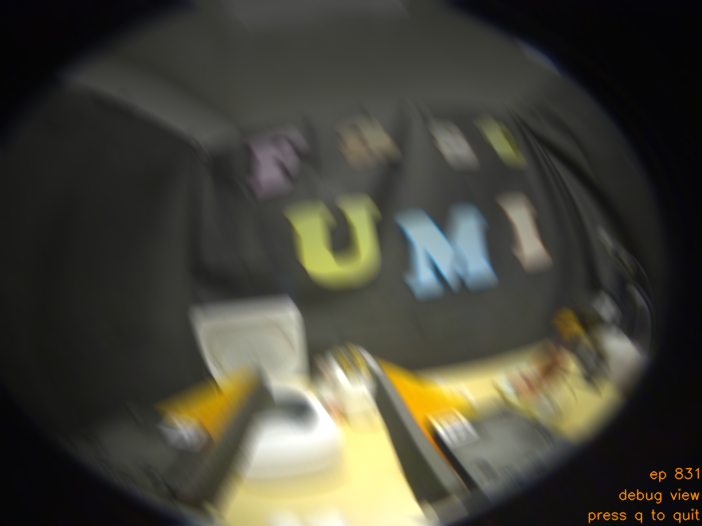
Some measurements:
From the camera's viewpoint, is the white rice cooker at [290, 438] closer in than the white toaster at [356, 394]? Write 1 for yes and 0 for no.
1
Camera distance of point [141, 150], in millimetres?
598
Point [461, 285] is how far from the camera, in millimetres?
843
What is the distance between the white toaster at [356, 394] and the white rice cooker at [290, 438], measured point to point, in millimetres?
269
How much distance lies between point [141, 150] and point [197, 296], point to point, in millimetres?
861
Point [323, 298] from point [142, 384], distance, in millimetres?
833
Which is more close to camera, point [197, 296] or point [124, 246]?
point [124, 246]
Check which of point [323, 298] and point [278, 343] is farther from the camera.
point [323, 298]
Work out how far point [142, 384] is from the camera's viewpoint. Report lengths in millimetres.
472
